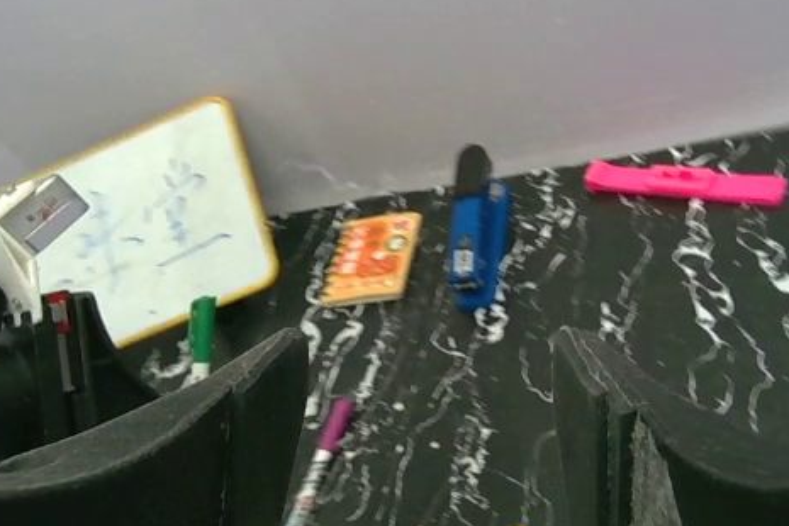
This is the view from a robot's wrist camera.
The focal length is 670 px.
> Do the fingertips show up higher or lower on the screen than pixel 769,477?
higher
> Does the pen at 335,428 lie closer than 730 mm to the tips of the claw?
yes
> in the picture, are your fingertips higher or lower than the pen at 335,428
higher
